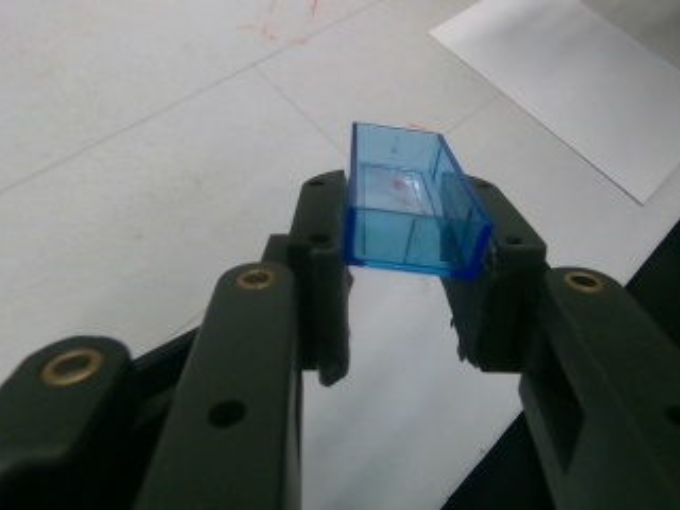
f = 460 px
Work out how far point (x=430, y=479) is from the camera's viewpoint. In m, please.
0.153 m.
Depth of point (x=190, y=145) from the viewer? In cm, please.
20.5 cm.
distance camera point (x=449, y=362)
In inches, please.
6.8 in.
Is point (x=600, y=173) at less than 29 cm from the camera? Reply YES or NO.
YES.
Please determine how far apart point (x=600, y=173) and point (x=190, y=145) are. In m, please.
0.197 m.
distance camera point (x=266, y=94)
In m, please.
0.223 m.
